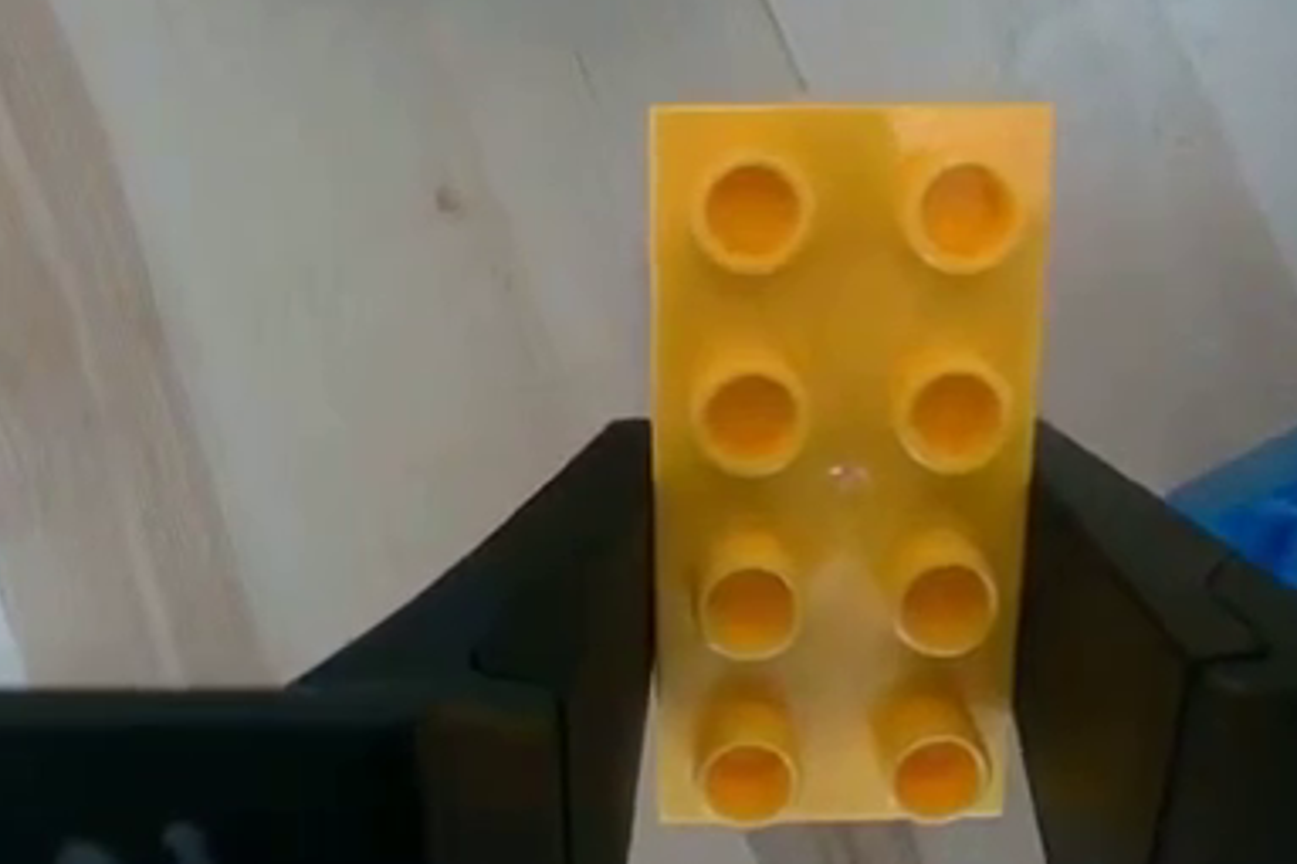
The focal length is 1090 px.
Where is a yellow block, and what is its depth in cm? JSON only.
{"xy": [848, 245], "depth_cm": 8.5}
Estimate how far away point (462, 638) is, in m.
0.063
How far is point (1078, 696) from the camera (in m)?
0.073
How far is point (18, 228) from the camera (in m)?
0.157
